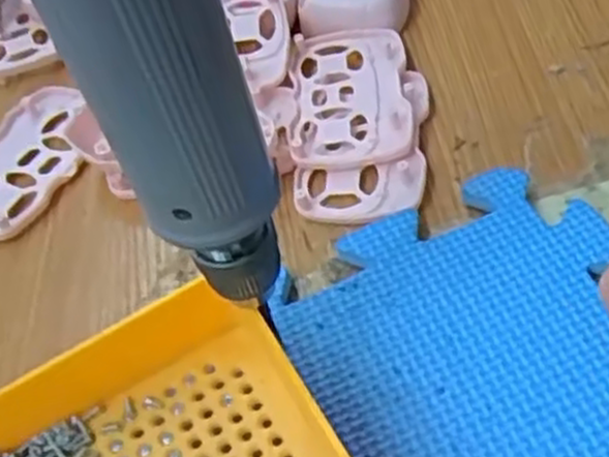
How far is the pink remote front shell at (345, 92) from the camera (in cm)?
36.2
